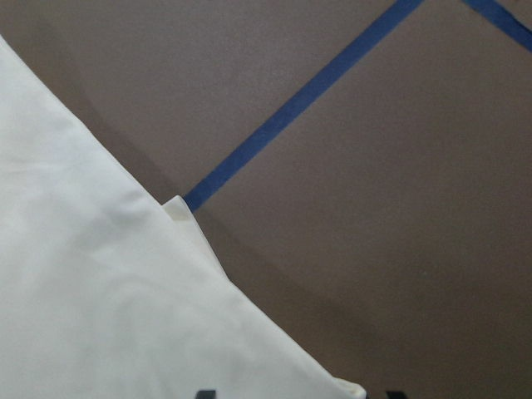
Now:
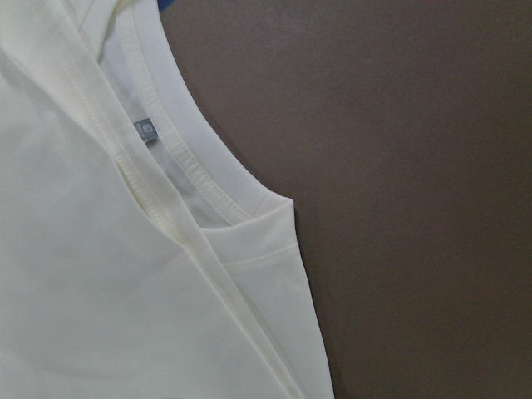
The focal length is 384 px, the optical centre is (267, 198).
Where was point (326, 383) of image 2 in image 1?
out of view
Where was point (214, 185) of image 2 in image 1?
out of view
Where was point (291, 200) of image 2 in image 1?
out of view
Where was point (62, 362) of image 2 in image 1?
out of view
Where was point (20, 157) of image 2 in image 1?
out of view
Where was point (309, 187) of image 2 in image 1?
out of view
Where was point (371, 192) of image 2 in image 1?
out of view
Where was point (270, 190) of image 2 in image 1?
out of view
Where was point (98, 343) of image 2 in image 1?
out of view
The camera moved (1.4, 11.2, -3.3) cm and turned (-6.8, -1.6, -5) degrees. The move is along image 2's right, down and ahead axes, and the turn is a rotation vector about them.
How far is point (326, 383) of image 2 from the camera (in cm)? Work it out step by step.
Match in image 1: out of view, so can't triangulate
Depth ≈ 19.5 cm
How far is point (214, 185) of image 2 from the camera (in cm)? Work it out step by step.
Match in image 1: out of view, so can't triangulate
Depth ≈ 21.5 cm
